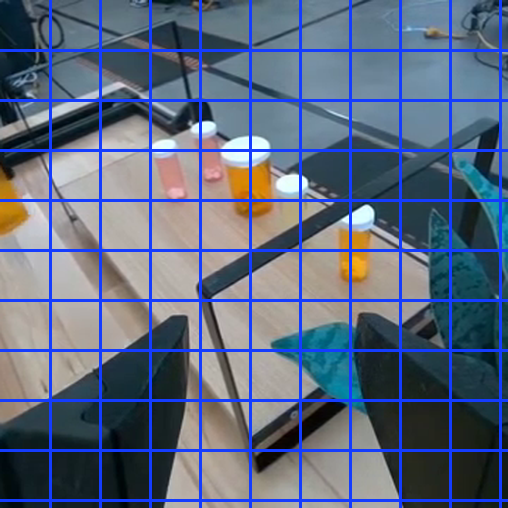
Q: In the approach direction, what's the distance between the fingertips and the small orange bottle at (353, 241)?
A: 23.5 cm
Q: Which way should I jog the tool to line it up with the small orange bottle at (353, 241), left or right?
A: right
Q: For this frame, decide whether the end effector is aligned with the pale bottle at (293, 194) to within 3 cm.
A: no
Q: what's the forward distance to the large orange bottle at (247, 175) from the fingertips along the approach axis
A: 32.0 cm
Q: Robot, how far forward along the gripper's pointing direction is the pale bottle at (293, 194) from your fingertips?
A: 28.0 cm
